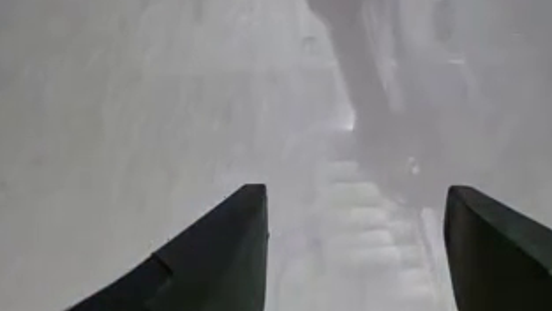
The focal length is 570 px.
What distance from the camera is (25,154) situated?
40.9 cm

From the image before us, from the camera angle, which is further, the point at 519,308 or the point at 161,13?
the point at 161,13

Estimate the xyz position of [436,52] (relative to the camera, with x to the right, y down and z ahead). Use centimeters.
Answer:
(13.1, -8.4, 45.8)

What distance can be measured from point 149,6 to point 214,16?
72 millimetres

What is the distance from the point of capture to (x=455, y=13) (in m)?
0.496

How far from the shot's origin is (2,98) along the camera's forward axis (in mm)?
459

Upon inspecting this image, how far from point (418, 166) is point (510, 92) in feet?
0.348

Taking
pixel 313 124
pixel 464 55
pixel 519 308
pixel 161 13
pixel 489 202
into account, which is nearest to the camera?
pixel 519 308

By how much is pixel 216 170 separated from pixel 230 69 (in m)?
0.112

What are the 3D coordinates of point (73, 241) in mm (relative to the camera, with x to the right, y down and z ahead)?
(-121, 51, 351)

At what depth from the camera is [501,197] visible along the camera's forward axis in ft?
1.138

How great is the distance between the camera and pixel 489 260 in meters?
0.087

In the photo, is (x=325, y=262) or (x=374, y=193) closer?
(x=325, y=262)

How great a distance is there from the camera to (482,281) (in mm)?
89

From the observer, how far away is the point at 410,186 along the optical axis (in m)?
0.359

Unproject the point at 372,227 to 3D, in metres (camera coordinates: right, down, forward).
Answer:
(0.058, 0.042, 0.340)

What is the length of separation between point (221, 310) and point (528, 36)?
46.1cm

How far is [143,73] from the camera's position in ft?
1.539

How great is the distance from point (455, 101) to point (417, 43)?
78 millimetres

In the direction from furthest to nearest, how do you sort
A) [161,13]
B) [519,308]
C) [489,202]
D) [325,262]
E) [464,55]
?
1. [161,13]
2. [464,55]
3. [325,262]
4. [489,202]
5. [519,308]

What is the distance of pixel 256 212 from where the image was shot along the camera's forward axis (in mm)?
96

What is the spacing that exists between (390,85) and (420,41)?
65mm

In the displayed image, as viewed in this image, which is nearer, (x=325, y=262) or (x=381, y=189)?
(x=325, y=262)
